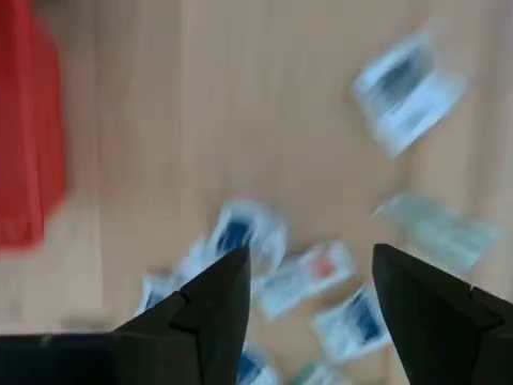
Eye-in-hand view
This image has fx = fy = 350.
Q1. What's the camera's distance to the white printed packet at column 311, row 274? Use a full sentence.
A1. In camera coordinates, the white printed packet at column 311, row 274 has a depth of 223 millimeters.

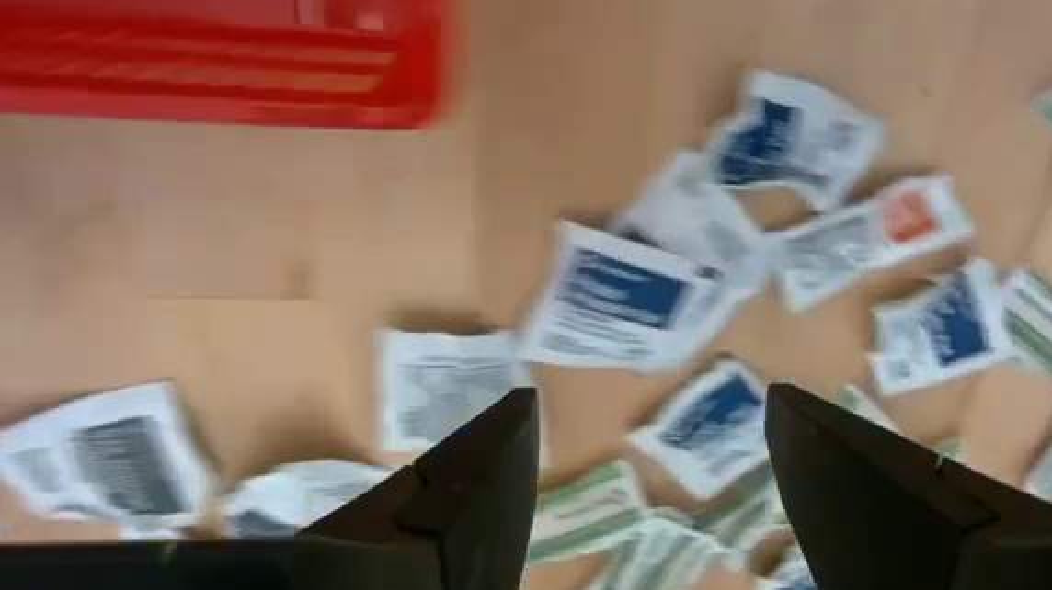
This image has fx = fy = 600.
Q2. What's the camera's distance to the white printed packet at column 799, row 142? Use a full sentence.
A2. In camera coordinates, the white printed packet at column 799, row 142 has a depth of 176 millimeters.

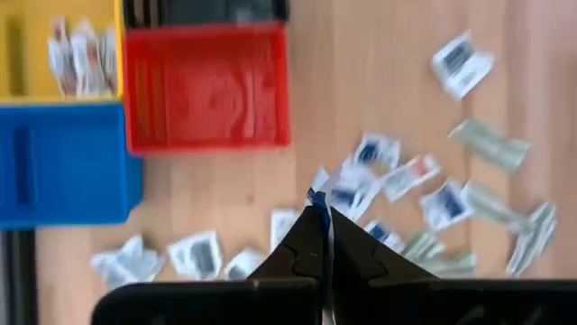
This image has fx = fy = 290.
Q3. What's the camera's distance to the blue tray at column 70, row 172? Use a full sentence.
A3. In camera coordinates, the blue tray at column 70, row 172 has a depth of 323 millimeters.

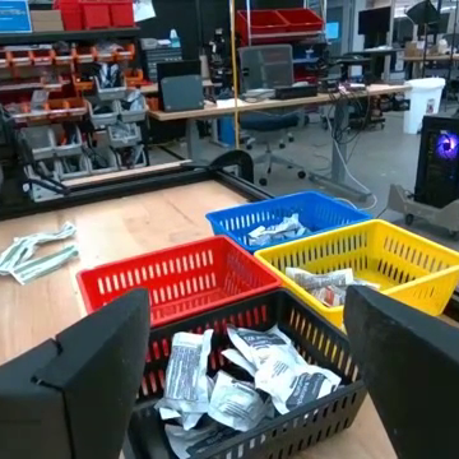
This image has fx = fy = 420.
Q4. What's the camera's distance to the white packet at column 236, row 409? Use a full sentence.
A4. In camera coordinates, the white packet at column 236, row 409 has a depth of 252 millimeters.

